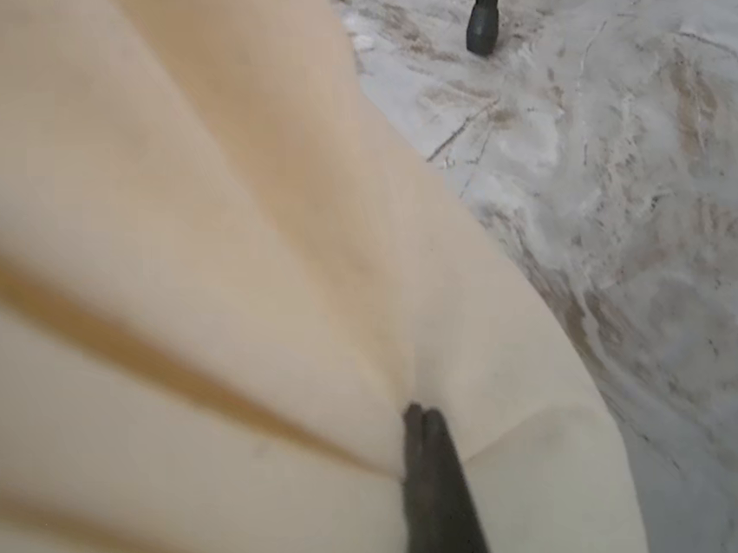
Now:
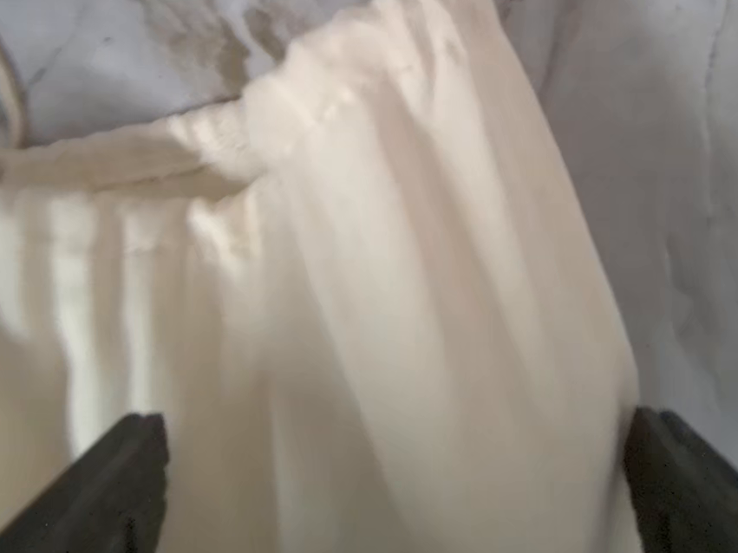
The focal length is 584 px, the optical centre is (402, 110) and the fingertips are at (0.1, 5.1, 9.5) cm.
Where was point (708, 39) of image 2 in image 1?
out of view
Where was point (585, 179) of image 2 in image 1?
out of view
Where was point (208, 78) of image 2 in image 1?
[559, 320]
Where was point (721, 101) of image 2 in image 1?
out of view
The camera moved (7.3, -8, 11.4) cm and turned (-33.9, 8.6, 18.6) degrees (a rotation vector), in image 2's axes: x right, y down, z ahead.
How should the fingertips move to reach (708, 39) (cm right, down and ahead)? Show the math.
In image 1: out of view, so can't triangulate
Estimated depth ≈ 13.5 cm
Right of the camera = (x − centre x) × depth / focal length = (708 − 402) × 13.5 / 584 = 7.1 cm
Down from the camera = (y − centre y) × depth / focal length = (39 − 110) × 13.5 / 584 = -1.6 cm
Offset = (right, down, depth) − fingertips = (7.1, -1.6, 13.5) − (0.1, 5.1, 9.5) = (7.0, -6.7, 4.0) cm
Is that point where the fingertips would close? no
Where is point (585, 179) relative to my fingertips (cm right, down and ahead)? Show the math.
In image 1: out of view, so can't triangulate
Estimated depth ≈ 13.5 cm
Right of the camera = (x − centre x) × depth / focal length = (585 − 402) × 13.5 / 584 = 4.2 cm
Down from the camera = (y − centre y) × depth / focal length = (179 − 110) × 13.5 / 584 = 1.6 cm
Offset = (right, down, depth) − fingertips = (4.2, 1.6, 13.5) − (0.1, 5.1, 9.5) = (4.1, -3.5, 4.0) cm
Is that point where the fingertips would close? no
